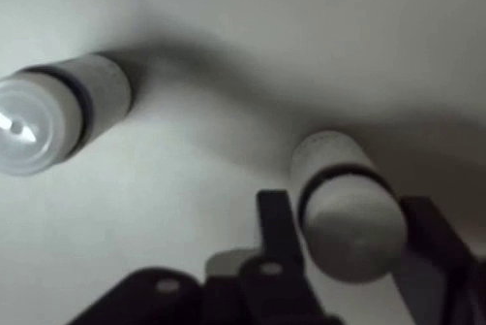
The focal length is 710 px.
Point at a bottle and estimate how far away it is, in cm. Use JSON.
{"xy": [48, 107], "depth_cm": 15.3}
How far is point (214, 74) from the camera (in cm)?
22.4
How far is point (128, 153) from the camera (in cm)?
23.1
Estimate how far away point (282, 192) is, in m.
0.16
